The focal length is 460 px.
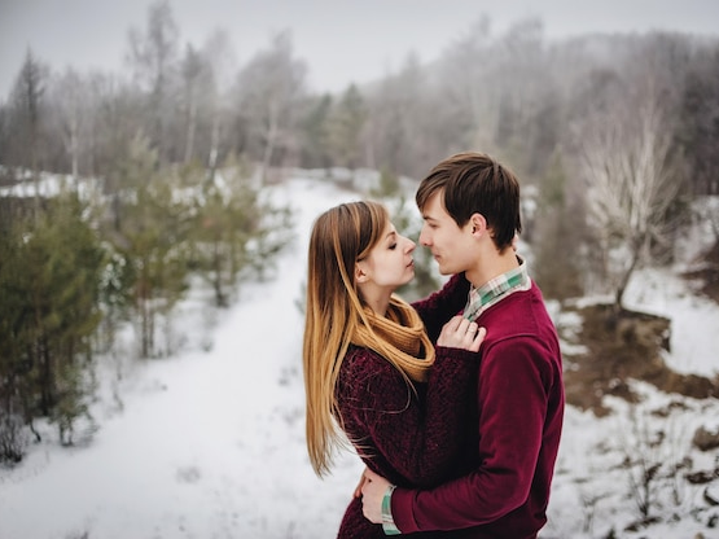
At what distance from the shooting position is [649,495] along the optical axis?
12.7ft

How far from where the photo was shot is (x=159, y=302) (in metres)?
7.31

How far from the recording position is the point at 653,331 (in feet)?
24.4

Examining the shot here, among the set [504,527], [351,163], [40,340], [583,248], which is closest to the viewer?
[504,527]

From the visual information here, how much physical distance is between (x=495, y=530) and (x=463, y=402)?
484mm

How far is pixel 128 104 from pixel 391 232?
623cm

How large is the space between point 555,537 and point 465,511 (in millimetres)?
3172

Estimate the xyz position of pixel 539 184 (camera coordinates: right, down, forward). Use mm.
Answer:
(4904, -2309, 12431)

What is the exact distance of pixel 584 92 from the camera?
44.3 feet

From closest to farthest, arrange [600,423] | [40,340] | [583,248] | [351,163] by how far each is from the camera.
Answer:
1. [40,340]
2. [600,423]
3. [583,248]
4. [351,163]

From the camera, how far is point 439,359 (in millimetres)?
1274

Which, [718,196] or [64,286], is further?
[718,196]

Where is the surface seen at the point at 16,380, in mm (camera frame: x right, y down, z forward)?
(-2680, 865, 3635)

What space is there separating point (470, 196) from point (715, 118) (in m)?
5.75

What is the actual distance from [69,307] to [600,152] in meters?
8.72

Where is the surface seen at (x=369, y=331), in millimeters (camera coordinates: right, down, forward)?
(33, 193, 1439)

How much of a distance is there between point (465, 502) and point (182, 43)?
8.20m

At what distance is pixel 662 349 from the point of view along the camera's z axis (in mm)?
7008

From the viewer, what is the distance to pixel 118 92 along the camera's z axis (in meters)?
5.99

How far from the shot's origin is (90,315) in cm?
491

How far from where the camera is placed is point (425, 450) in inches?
49.9

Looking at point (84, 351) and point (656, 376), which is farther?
point (656, 376)

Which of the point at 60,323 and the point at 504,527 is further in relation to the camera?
the point at 60,323
